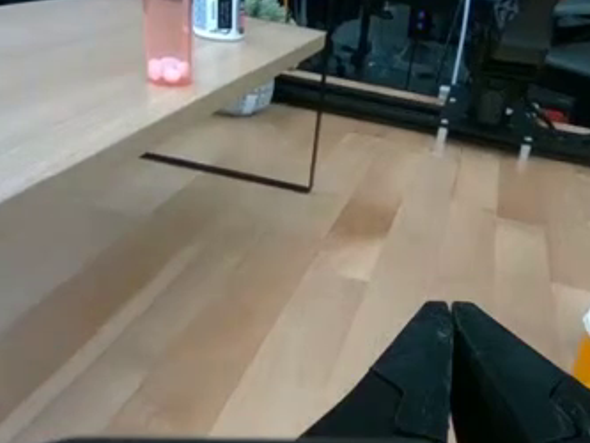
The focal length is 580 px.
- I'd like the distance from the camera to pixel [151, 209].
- 526mm.
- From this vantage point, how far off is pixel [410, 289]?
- 442mm.
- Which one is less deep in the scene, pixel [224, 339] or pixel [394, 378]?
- Pixel [394, 378].
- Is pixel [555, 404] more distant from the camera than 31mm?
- Yep.
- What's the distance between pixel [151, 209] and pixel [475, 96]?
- 400mm.
